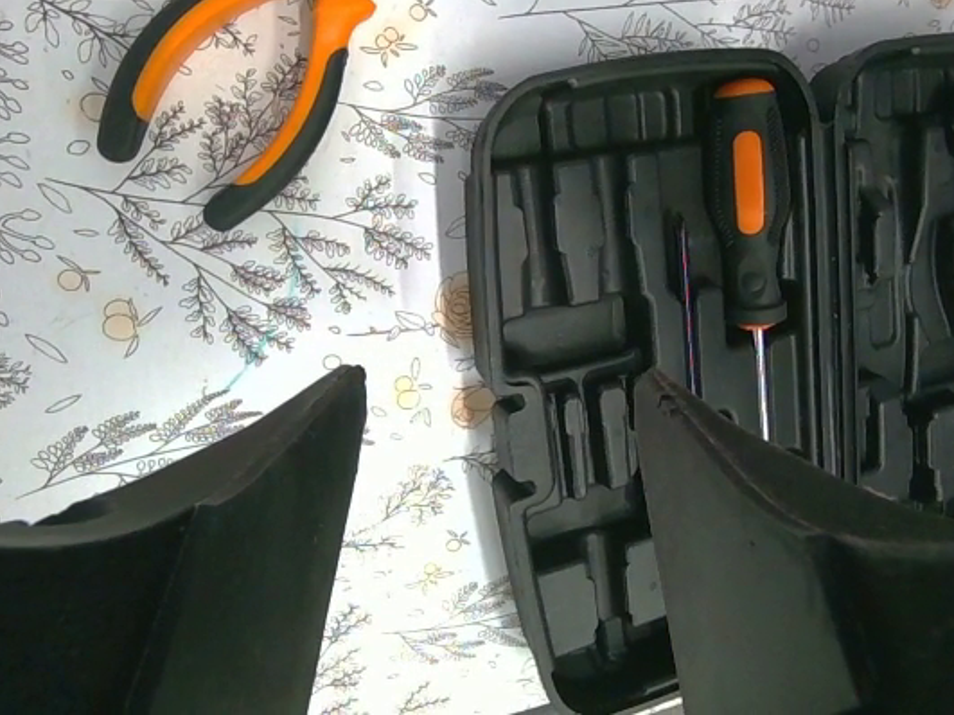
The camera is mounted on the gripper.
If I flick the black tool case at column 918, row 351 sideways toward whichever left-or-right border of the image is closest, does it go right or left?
right
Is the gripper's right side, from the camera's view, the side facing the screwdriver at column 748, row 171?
yes
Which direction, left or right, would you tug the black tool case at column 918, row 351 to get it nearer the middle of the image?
left
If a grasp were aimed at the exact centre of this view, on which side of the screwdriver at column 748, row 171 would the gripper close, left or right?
left
